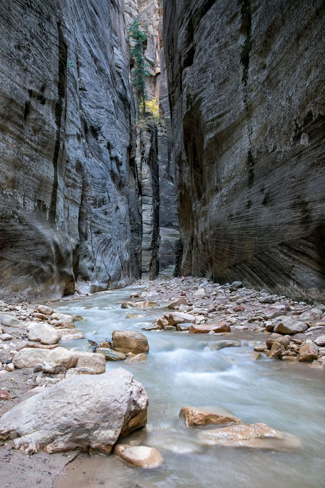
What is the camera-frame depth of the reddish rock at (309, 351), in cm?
356.4
